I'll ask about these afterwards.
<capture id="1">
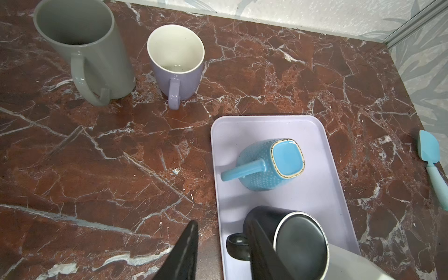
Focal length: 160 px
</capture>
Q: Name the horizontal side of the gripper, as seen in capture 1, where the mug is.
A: left
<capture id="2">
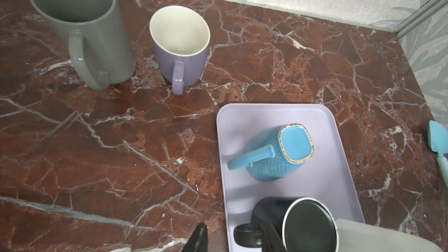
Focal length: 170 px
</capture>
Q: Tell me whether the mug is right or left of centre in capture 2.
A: left
